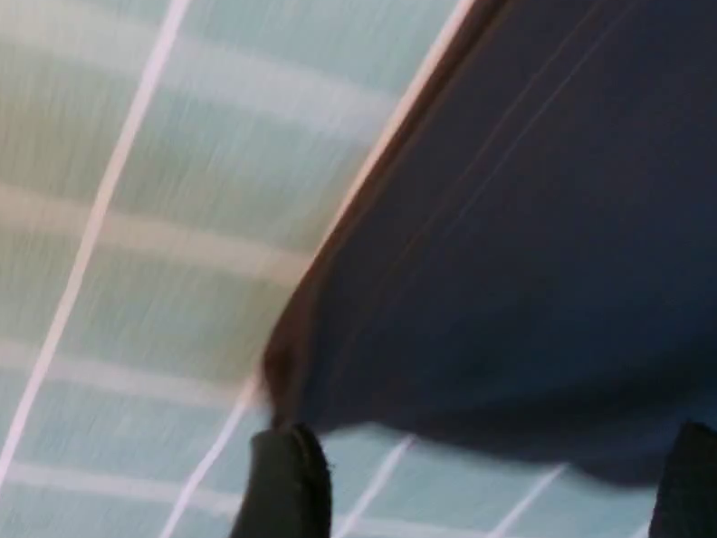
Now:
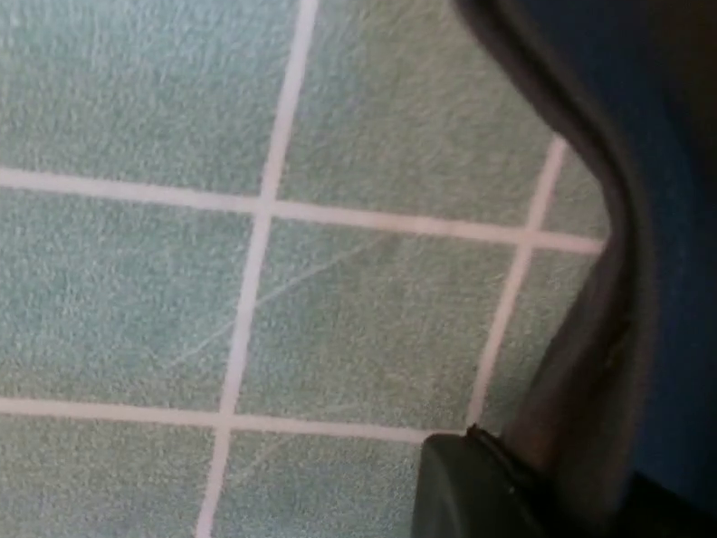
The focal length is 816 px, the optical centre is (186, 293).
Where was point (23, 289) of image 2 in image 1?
[161, 188]
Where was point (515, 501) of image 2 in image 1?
on the gripper
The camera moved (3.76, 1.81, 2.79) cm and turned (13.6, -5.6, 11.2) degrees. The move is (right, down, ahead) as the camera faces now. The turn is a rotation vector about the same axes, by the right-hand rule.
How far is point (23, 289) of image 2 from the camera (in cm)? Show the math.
Match in image 1: (161, 188)
Lens distortion: small
Without the rotation = (161, 188) rotated by (-13.6, 5.6, -11.2) degrees = (240, 381)
Shift in x = 240 − 23 = 217 px
Pixels from centre = 240 − 186 = 54 px
Depth = (focal length × move right − pixels from centre × move ahead) / shift = (816 × 3.76 − 54 × 2.79) / 217 = (3068.16 − 150.66) / 217 = 2917.5 / 217 = 13.4 cm
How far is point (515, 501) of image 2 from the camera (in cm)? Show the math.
Match in image 1: it moves with the camera, so can't triangulate
Depth by eye ≈ 9.7 cm
